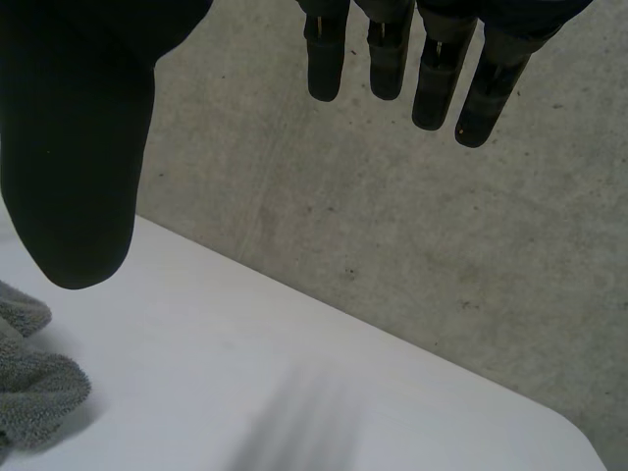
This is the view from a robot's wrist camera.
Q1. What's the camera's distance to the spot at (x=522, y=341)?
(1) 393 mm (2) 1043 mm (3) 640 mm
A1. (3) 640 mm

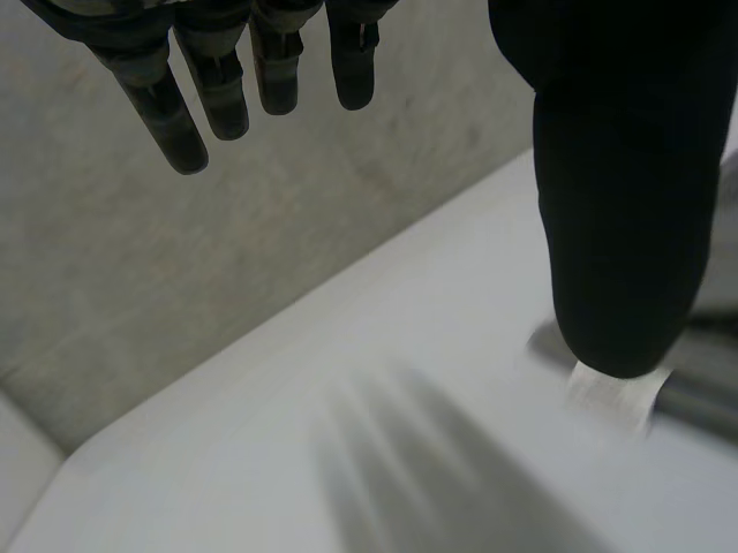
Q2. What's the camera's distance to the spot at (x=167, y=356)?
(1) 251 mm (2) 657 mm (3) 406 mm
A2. (2) 657 mm

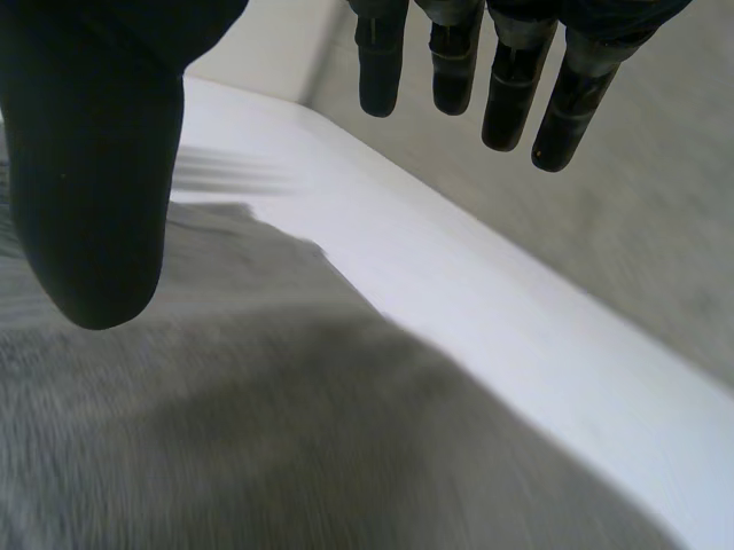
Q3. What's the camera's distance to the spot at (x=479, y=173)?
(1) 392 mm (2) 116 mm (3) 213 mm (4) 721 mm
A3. (4) 721 mm

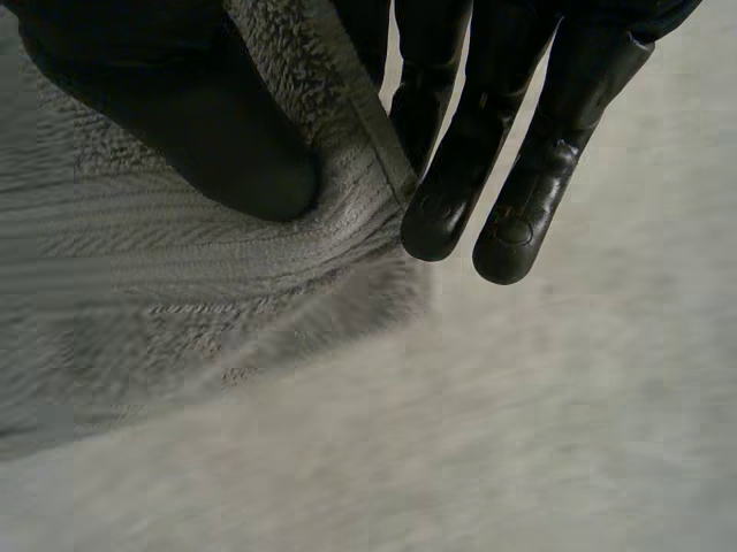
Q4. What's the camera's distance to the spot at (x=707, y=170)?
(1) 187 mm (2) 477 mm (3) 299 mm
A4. (2) 477 mm

